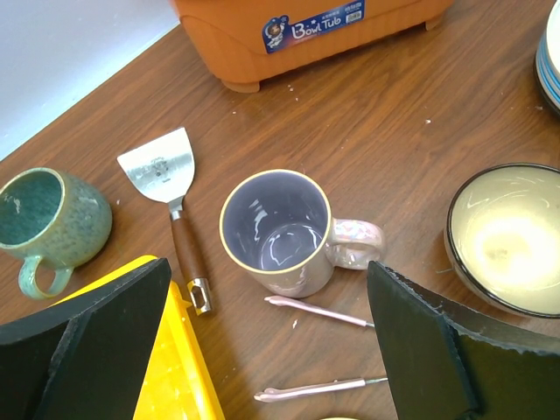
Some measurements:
Suppose the arm on whichever side of the frame is closer handles the bowl at pixel x=502, y=227. Is that the right-side arm? Answer: yes
Suppose the wrist-camera picture is spun 180 degrees. Of the lavender mug at pixel x=281, y=232 or the metal spatula at pixel x=160, y=166, which ends up closer to the image's top? Answer: the lavender mug
In a 180-degree rotated copy of this photo, is the gripper to the right of the metal spatula at pixel x=160, y=166? Answer: no
Would the metal spatula at pixel x=160, y=166 be left of centre in a horizontally flipped copy of this image? Answer: no
Between the bowl at pixel x=502, y=227 and the image centre, which has the larger pixel x-coordinate, the centre or the object? Answer: the object
